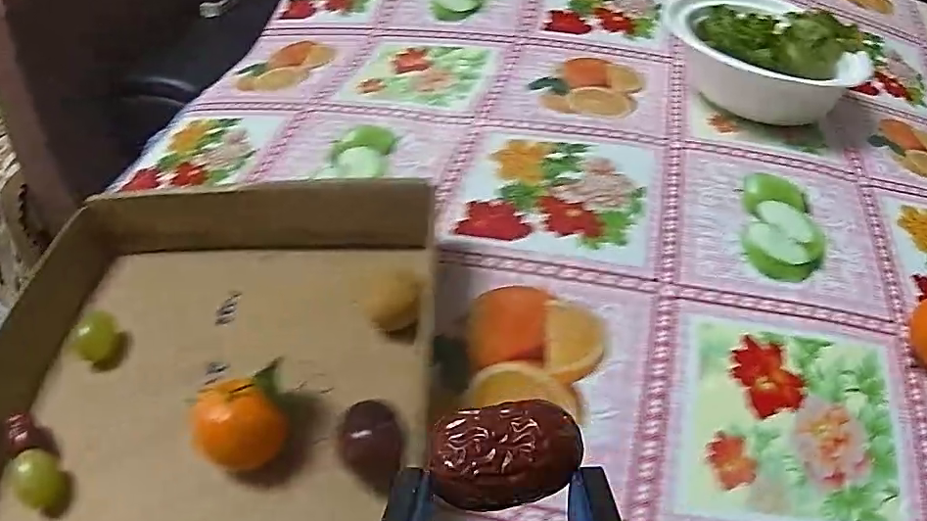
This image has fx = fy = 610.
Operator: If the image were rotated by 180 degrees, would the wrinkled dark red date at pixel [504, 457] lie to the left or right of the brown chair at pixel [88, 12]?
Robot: left
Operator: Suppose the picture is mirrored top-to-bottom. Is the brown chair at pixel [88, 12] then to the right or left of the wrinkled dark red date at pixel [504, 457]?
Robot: left
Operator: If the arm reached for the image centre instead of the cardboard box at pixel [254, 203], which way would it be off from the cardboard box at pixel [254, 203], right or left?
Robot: right
